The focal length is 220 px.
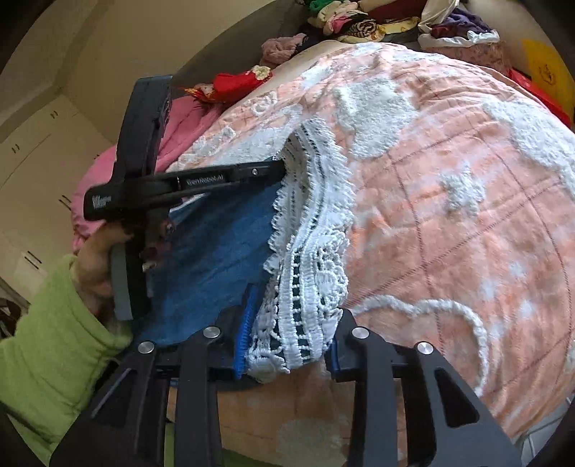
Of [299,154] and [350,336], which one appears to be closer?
[350,336]

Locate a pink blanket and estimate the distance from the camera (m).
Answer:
(186, 121), 0.950 m

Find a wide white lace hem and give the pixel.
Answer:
(313,252)

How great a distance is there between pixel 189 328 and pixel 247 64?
206.6 cm

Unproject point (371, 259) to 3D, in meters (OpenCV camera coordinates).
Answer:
(0.046, 0.012, 0.112)

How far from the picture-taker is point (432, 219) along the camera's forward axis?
0.100 metres

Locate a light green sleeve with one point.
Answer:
(54, 341)

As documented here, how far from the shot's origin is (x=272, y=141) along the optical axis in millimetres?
287

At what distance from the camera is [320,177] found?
14.2cm

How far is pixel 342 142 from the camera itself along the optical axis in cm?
18.5

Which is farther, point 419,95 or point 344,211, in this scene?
point 419,95

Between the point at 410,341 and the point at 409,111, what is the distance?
0.629ft

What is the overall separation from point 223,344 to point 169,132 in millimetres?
1056

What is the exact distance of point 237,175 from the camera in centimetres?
15.6

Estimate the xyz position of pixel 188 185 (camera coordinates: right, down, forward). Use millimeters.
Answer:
(-66, -34, 136)

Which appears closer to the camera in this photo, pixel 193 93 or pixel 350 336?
pixel 350 336

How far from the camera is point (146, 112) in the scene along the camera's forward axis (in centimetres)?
11.7

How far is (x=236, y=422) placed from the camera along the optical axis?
0.359ft

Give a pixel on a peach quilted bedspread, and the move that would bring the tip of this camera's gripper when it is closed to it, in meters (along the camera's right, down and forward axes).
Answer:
(449, 234), offset (0.083, -0.038, -0.039)

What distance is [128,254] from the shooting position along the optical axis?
0.485ft

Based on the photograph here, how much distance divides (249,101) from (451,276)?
68.0cm
